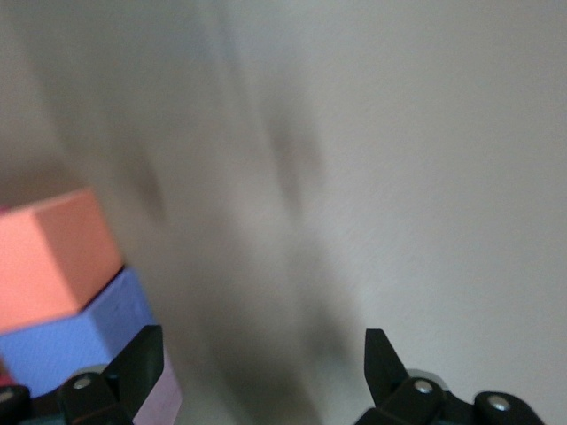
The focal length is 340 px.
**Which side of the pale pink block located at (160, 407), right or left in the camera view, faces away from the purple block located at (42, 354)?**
right

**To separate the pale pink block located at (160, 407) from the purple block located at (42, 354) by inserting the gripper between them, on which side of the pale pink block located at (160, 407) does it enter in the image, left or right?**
left

